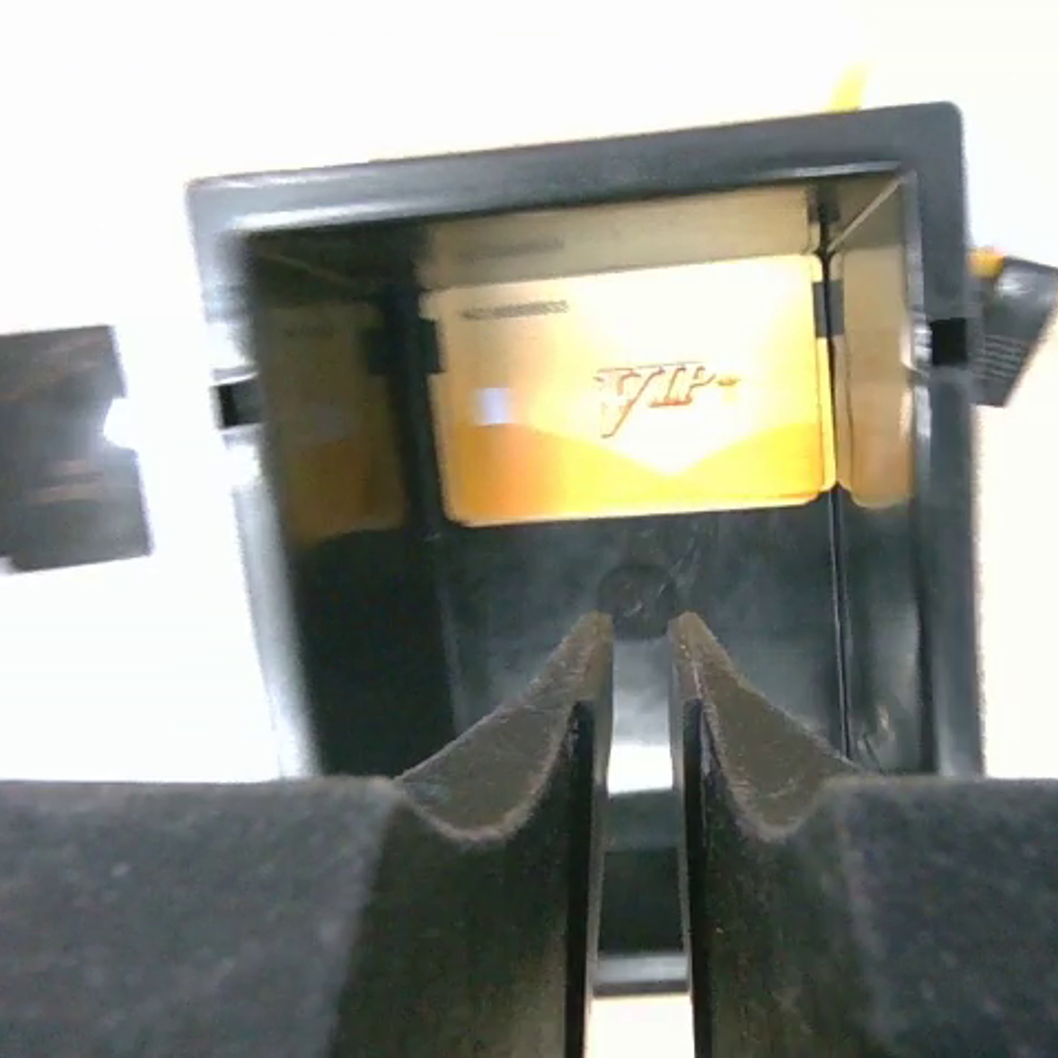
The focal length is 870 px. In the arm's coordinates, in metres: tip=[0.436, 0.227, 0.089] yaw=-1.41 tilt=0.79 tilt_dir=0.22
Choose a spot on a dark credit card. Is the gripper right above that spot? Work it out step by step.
Dark credit card: pixel (54, 441)
Going straight down, the gripper lands at: (660, 575)
Error right in the picture ≈ -0.154 m
Error up in the picture ≈ 0.034 m
Picture right, in the arm's axes = (cos(yaw), sin(yaw)) = (cos(-1.41), sin(-1.41)) = (0.160, -0.987)
Picture up, in the arm's axes = (-sin(yaw), cos(yaw)) = (0.987, 0.160)
Move = error right × picture right + error up × picture up = -0.154 × (0.160, -0.987) + 0.034 × (0.987, 0.160) = (0.009, 0.157) m
Goal = tip + move = (0.436, 0.227) + (0.009, 0.157) = (0.445, 0.384) m
Distance to move = √(0.009² + 0.157²) = 0.157 m
Lined up (within 0.02 m)? 0.157 ≥ 0.02, so no
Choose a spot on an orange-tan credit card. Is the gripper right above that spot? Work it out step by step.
Orange-tan credit card: pixel (633, 397)
Going straight down, the gripper lands at: (660, 575)
Error right in the picture ≈ -0.005 m
Error up in the picture ≈ 0.043 m
Picture right, in the arm's axes = (cos(yaw), sin(yaw)) = (cos(-1.41), sin(-1.41)) = (0.160, -0.987)
Picture up, in the arm's axes = (-sin(yaw), cos(yaw)) = (0.987, 0.160)
Move = error right × picture right + error up × picture up = -0.005 × (0.160, -0.987) + 0.043 × (0.987, 0.160) = (0.042, 0.012) m
Goal = tip + move = (0.436, 0.227) + (0.042, 0.012) = (0.478, 0.239) m
Distance to move = √(0.042² + 0.012²) = 0.044 m
Lined up (within 0.02 m)? 0.044 ≥ 0.02, so no
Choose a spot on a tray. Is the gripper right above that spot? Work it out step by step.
Tray: pixel (587, 166)
Going straight down, the gripper lands at: (660, 575)
Error right in the picture ≈ -0.007 m
Error up in the picture ≈ 0.075 m
Picture right, in the arm's axes = (cos(yaw), sin(yaw)) = (cos(-1.41), sin(-1.41)) = (0.160, -0.987)
Picture up, in the arm's axes = (-sin(yaw), cos(yaw)) = (0.987, 0.160)
Move = error right × picture right + error up × picture up = -0.007 × (0.160, -0.987) + 0.075 × (0.987, 0.160) = (0.073, 0.019) m
Goal = tip + move = (0.436, 0.227) + (0.073, 0.019) = (0.509, 0.246) m
Distance to move = √(0.073² + 0.019²) = 0.075 m
Lined up (within 0.02 m)? 0.075 ≥ 0.02, so no
